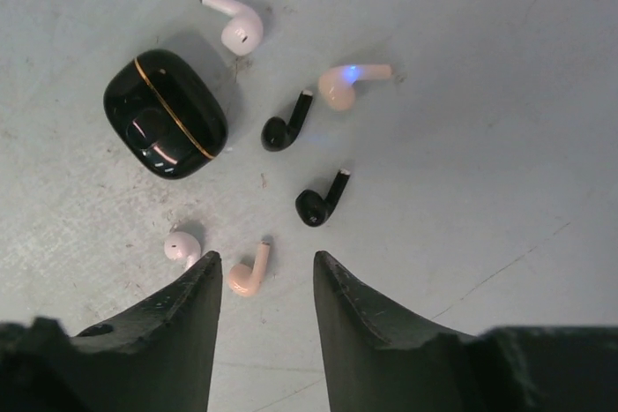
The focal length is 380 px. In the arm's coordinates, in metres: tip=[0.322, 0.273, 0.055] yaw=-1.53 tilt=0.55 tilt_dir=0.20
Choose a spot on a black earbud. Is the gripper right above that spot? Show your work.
Black earbud: pixel (315, 207)
Spot straight below the gripper: (276, 215)
Error right in the picture: about 0.020 m
Error up in the picture: about 0.007 m
Picture right, in the arm's axes = (cos(yaw), sin(yaw)) = (cos(-1.53), sin(-1.53)) = (0.041, -0.999)
Picture up, in the arm's axes = (-sin(yaw), cos(yaw)) = (0.999, 0.041)
Move = error right * picture right + error up * picture up = 0.020 * (0.041, -0.999) + 0.007 * (0.999, 0.041) = (0.008, -0.020) m
Target = tip + move = (0.322, 0.273) + (0.008, -0.020) = (0.330, 0.253) m
Length of the move = sqrt(0.008^2 + (-0.020)^2) = 0.022 m
Lined up (within 0.02 m)? 0.022 >= 0.02, so no
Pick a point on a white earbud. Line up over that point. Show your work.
White earbud: pixel (182, 244)
Spot straight below the gripper: (276, 215)
Error right in the picture: about -0.047 m
Error up in the picture: about -0.013 m
Picture right, in the arm's axes = (cos(yaw), sin(yaw)) = (cos(-1.53), sin(-1.53)) = (0.041, -0.999)
Picture up, in the arm's axes = (-sin(yaw), cos(yaw)) = (0.999, 0.041)
Move = error right * picture right + error up * picture up = -0.047 * (0.041, -0.999) + (-0.013) * (0.999, 0.041) = (-0.015, 0.046) m
Target = tip + move = (0.322, 0.273) + (-0.015, 0.046) = (0.307, 0.319) m
Length of the move = sqrt((-0.015)^2 + 0.046^2) = 0.048 m
Lined up to begin with (within 0.02 m)? 0.048 >= 0.02, so no
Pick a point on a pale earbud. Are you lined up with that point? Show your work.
Pale earbud: pixel (338, 78)
Spot straight below the gripper: (276, 215)
Error right in the picture: about 0.028 m
Error up in the picture: about 0.066 m
Picture right, in the arm's axes = (cos(yaw), sin(yaw)) = (cos(-1.53), sin(-1.53)) = (0.041, -0.999)
Picture up, in the arm's axes = (-sin(yaw), cos(yaw)) = (0.999, 0.041)
Move = error right * picture right + error up * picture up = 0.028 * (0.041, -0.999) + 0.066 * (0.999, 0.041) = (0.067, -0.025) m
Target = tip + move = (0.322, 0.273) + (0.067, -0.025) = (0.389, 0.248) m
Length of the move = sqrt(0.067^2 + (-0.025)^2) = 0.072 m
Lined up (within 0.02 m)? 0.072 >= 0.02, so no
